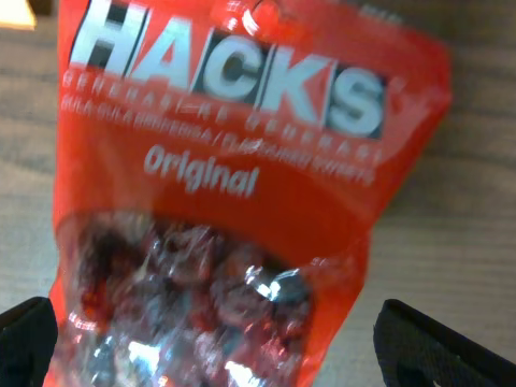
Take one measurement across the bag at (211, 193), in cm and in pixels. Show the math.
True size ≈ 9.4 cm
Edges: (55, 189), (389, 199)
Apparent size = √((389 − 55)² + (199 − 189)²) = 334 px
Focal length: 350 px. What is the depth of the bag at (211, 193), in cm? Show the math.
Distance = focal length × true size ÷ apparent size = 350 × 9.4 ÷ 334 = 9.9 cm
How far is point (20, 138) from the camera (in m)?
0.125
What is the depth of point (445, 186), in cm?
11.8
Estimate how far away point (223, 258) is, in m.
0.097
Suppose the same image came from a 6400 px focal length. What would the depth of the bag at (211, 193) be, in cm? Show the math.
Distance = focal length × true size ÷ apparent size = 6400 × 9.4 ÷ 334 = 180.1 cm
